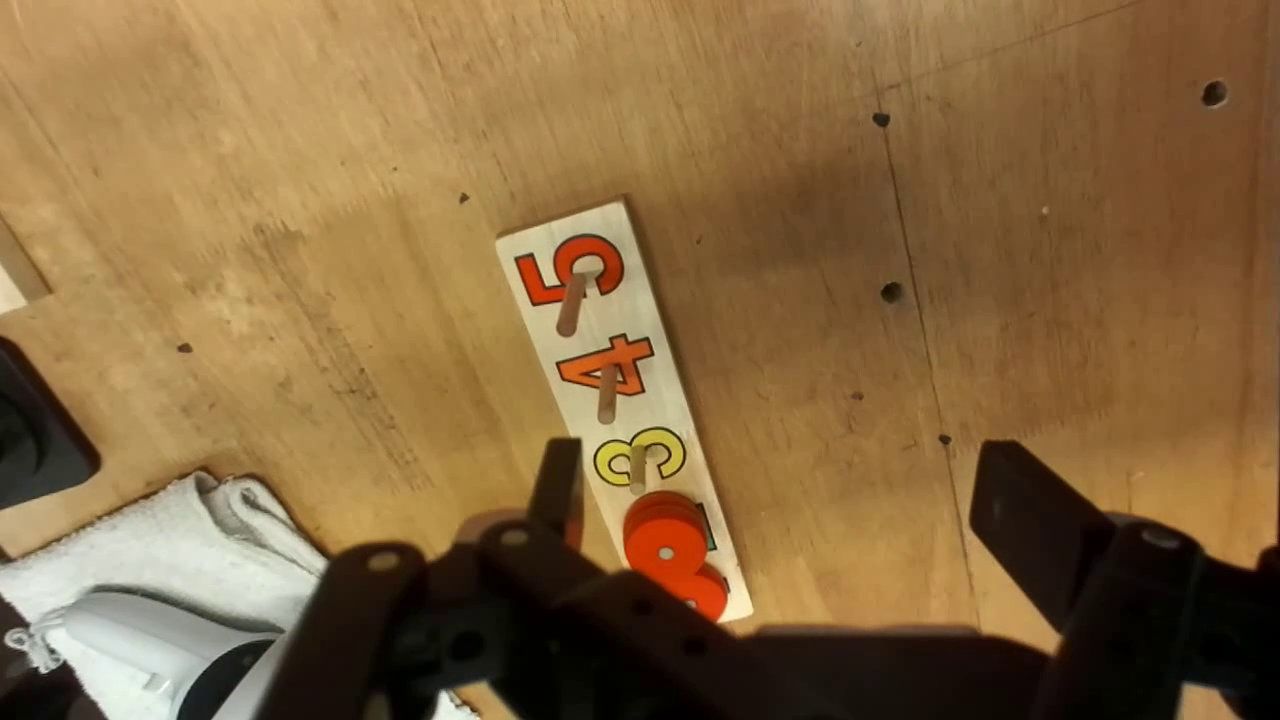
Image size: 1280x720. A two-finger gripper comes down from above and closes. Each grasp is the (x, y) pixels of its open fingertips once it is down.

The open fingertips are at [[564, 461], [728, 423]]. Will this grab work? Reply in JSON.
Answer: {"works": true}

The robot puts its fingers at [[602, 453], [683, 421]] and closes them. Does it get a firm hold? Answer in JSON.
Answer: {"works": false, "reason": "too_narrow"}

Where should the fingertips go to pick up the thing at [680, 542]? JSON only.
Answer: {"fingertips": [[571, 461], [720, 422]]}

